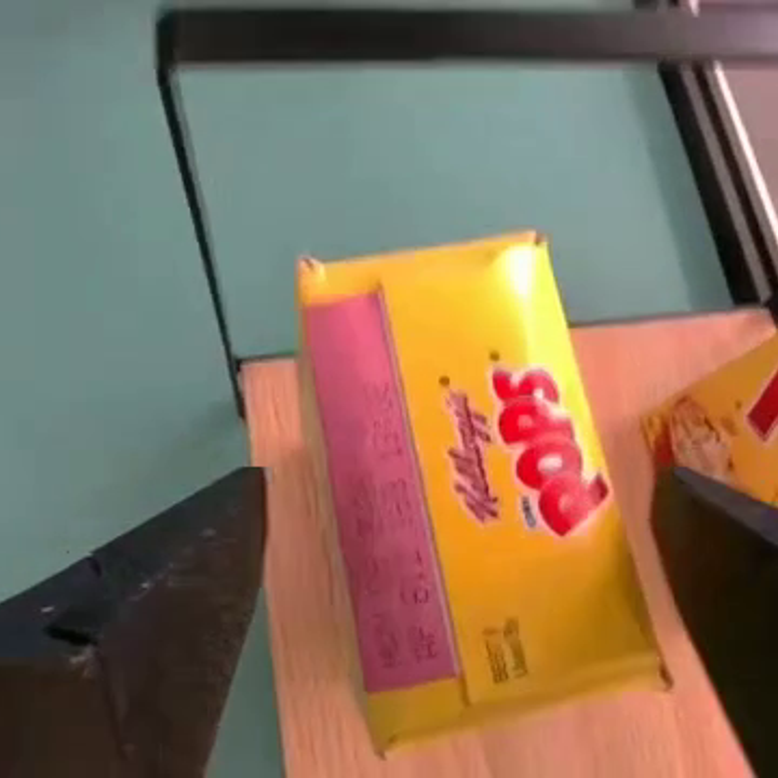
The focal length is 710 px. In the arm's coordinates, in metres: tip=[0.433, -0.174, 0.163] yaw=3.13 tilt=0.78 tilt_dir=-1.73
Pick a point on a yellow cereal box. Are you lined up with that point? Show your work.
Yellow cereal box: at (480, 537)
Spot straight below the gripper: (478, 505)
Offset right in the image ≈ -0.002 m
Offset up in the image ≈ -0.007 m
Image right, in the arm's axes = (cos(yaw), sin(yaw)) = (cos(3.13), sin(3.13)) = (-1.000, 0.012)
Image up, in the arm's axes = (-sin(yaw), cos(yaw)) = (-0.012, -1.000)
Move = offset right × image right + offset up × image up = -0.002 × (-1.000, 0.012) + (-0.007) × (-0.012, -1.000) = (0.002, 0.007) m
Target = tip + move = (0.433, -0.174) + (0.002, 0.007) = (0.435, -0.167) m
Distance to move = √(0.002² + 0.007²) = 0.007 m
Lined up (within 0.02 m)? 0.007 < 0.02, so yes
